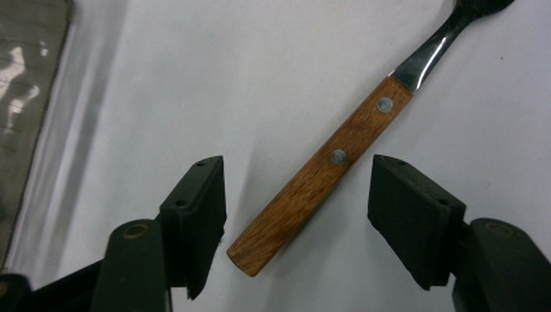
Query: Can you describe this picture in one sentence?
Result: A utensil with a wooden handle and a metal neck lies on a white surface between the two black jaws of a gripper, with a shiny grey object at the left edge.
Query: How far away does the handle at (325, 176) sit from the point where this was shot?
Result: The handle at (325, 176) sits about 112 millimeters away.
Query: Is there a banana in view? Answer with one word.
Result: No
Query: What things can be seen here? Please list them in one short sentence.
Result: There is a wooden-handled utensil, a pair of black gripper jaws, a white surface and part of a shiny grey object.
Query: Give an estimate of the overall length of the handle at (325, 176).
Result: Looks like 98 millimeters.
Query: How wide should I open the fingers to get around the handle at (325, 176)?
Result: It's about 14 millimeters across.
